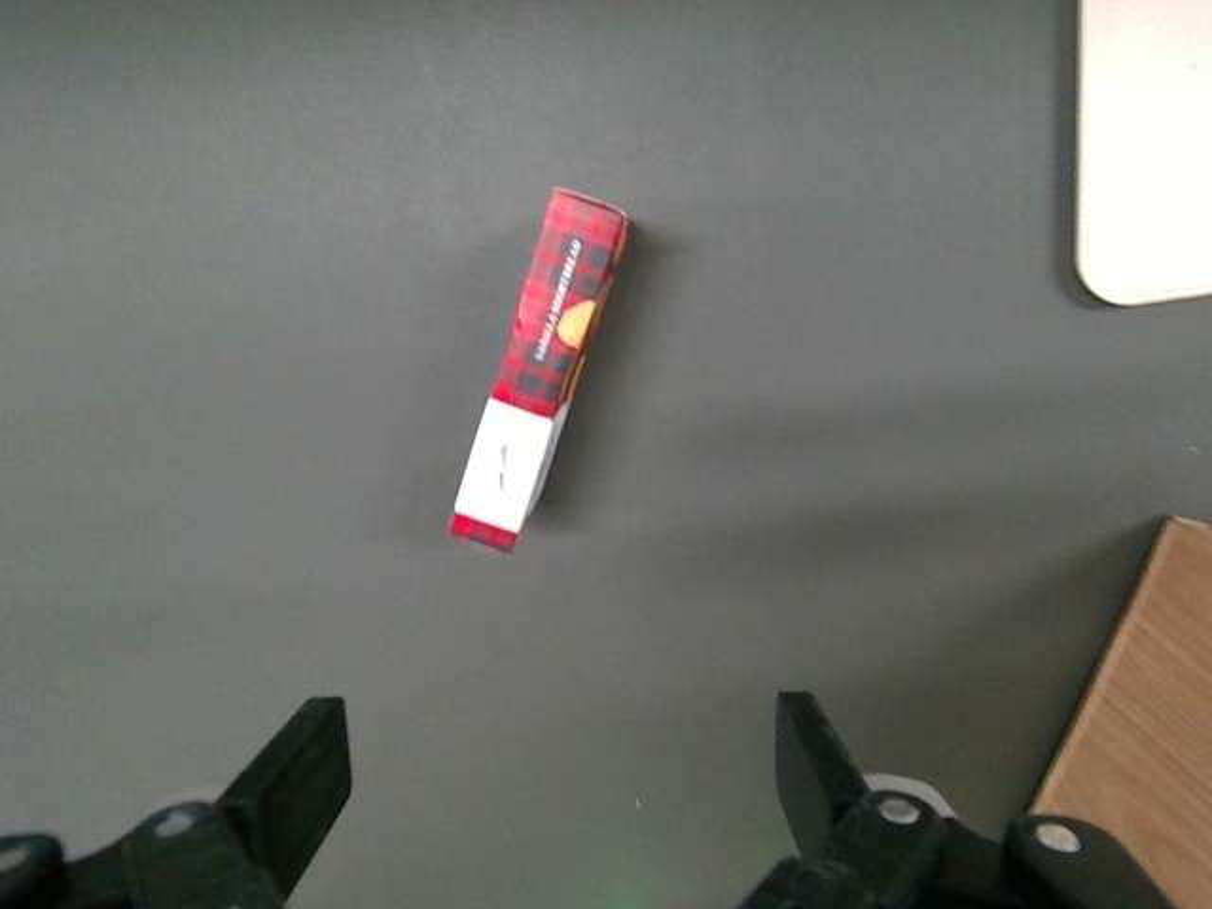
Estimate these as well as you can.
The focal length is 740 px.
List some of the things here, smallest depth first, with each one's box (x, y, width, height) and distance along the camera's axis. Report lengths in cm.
- red plaid box: [451, 189, 176, 362]; 40.0 cm
- white rectangular object: [454, 400, 112, 134]; 42.7 cm
- white rectangular object: [1076, 0, 136, 305]; 46.0 cm

